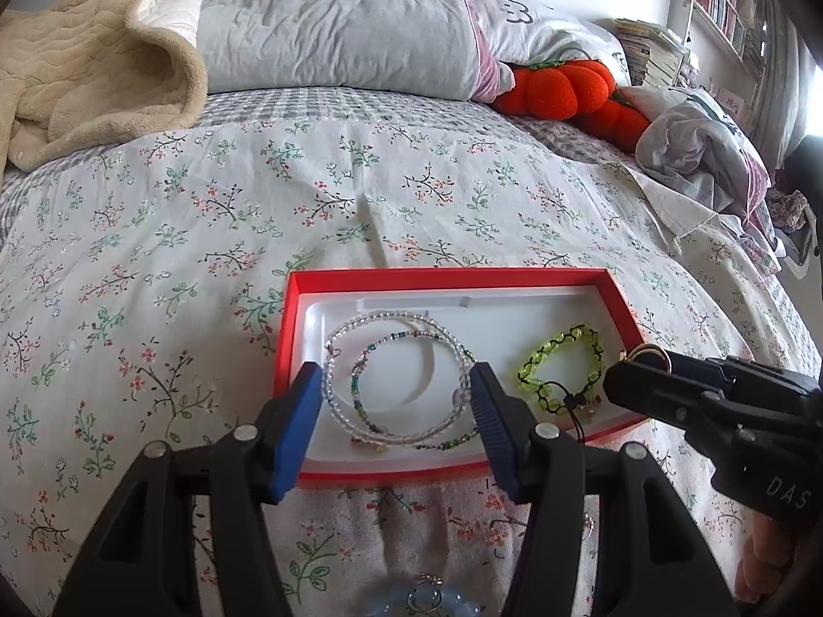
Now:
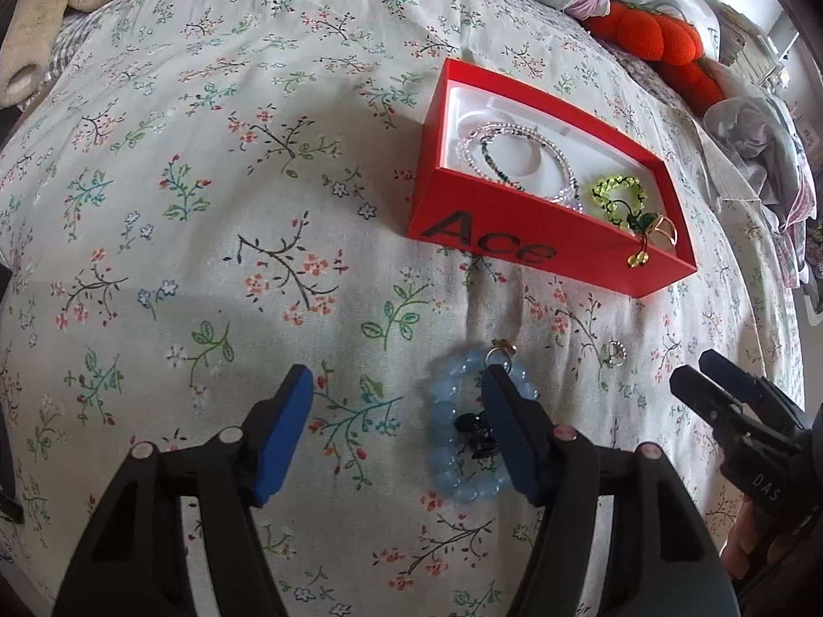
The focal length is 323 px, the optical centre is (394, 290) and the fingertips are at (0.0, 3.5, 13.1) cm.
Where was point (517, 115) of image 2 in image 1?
[400, 307]
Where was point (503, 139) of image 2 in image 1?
[384, 350]
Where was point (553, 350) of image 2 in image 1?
[492, 564]
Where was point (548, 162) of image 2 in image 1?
[445, 360]
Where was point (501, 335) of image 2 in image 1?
[427, 565]
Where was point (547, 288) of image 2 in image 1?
[477, 500]
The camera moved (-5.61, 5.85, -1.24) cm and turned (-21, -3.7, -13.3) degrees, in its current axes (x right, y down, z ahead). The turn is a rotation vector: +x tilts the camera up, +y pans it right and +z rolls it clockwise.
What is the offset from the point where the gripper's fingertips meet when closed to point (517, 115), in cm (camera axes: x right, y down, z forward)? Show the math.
In image 1: (400, 307)
Lens distortion: too large to triangulate
Depth ≈ 16.5 cm
Right of the camera ≈ 7.5 cm
Down from the camera ≈ -10.6 cm
From the fingertips = (right, down, depth) - fingertips = (7.5, -10.6, 16.5) - (0.0, 3.5, 13.1) = (7.5, -14.1, 3.4) cm
Between the fingers? no
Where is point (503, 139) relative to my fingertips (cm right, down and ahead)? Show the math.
In image 1: (384, 350)
Lens distortion: too large to triangulate
Depth ≈ 16.0 cm
Right of the camera ≈ 6.1 cm
Down from the camera ≈ -8.5 cm
From the fingertips = (right, down, depth) - fingertips = (6.1, -8.5, 16.0) - (0.0, 3.5, 13.1) = (6.1, -12.0, 2.9) cm
Between the fingers? no
